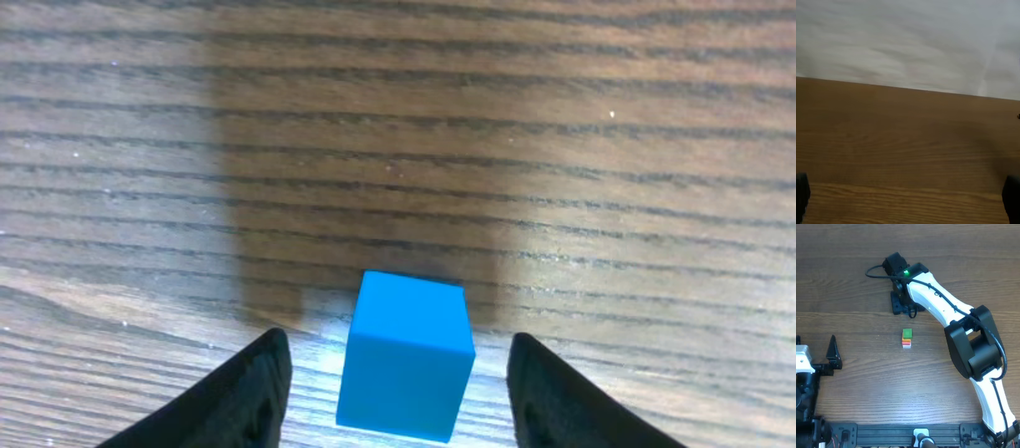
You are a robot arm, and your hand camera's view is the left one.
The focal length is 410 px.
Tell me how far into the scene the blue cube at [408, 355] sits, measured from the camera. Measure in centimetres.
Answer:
8.3cm.
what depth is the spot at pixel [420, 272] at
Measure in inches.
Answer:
4.1in.
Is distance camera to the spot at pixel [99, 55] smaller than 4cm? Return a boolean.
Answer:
False
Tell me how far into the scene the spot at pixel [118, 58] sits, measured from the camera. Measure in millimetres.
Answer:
90mm.
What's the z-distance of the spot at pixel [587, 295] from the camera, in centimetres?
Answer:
10.5cm.
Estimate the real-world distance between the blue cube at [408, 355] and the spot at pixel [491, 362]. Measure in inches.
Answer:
1.6in.
